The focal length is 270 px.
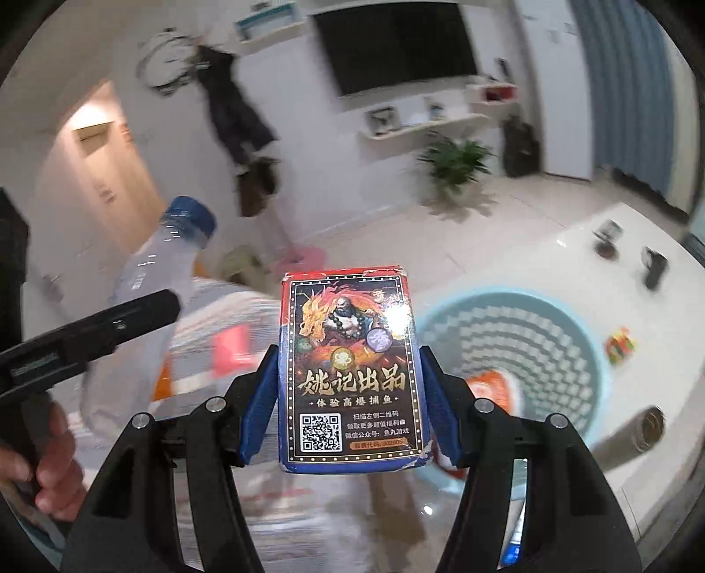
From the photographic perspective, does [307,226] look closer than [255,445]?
No

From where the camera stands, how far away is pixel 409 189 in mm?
1888

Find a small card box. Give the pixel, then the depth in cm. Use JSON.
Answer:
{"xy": [350, 375], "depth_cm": 10.2}

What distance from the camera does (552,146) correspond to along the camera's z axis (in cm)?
153.1

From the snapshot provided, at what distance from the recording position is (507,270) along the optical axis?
0.68 meters

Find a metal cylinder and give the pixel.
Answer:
(635, 434)

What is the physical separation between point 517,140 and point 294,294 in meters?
2.40

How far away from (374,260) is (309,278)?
1.50 m

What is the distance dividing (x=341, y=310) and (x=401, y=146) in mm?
1881

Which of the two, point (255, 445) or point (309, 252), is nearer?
point (255, 445)

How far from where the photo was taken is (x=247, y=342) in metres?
0.28

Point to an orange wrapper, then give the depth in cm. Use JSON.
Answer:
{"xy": [489, 388], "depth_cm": 36.0}

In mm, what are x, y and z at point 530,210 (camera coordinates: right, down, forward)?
(1202, -509, 1485)

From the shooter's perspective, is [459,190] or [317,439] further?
[459,190]

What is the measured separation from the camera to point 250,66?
3.779ft

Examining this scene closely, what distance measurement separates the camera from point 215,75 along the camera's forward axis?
861 millimetres

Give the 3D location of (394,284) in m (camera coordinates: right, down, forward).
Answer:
(0.020, -0.001, 0.123)

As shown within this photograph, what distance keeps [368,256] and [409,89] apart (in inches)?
47.08

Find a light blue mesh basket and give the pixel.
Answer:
(569, 326)

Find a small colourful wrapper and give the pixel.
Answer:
(621,346)

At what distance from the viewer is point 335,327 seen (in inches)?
4.44

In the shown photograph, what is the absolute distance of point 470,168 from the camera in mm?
1494
